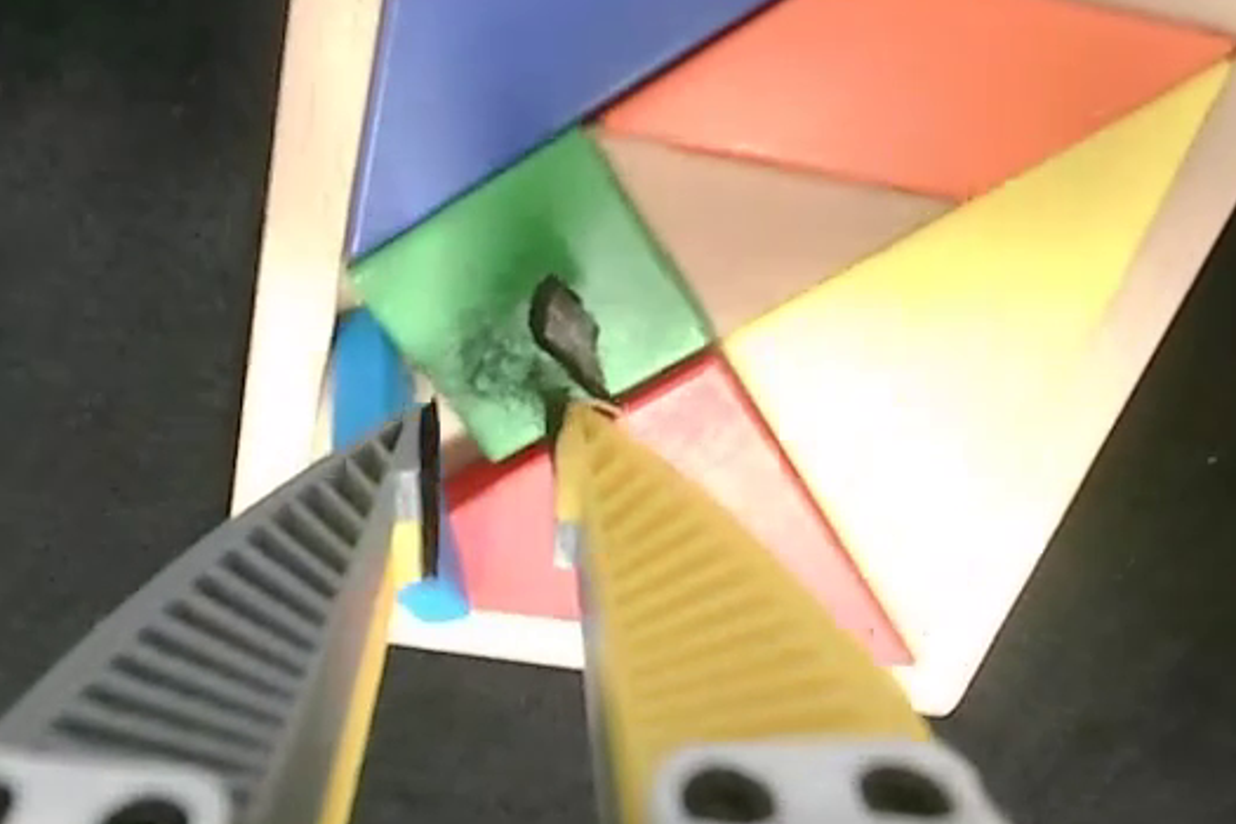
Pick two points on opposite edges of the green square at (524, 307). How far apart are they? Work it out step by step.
True span: about 3.5 cm
Endpoints: (419, 373), (649, 230)
Span in the image = sqrt((649 - 419)^2 + (373 - 230)^2) = 271 px
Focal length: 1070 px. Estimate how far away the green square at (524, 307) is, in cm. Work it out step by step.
Depth = focal length * true span / span in the image = 1070 * 3.5 / 271 = 13.8 cm
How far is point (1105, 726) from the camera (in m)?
0.182
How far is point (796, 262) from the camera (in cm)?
13.5
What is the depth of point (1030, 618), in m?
0.168
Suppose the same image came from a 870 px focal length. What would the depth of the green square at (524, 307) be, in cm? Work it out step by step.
Depth = focal length * true span / span in the image = 870 * 3.5 / 271 = 11.2 cm
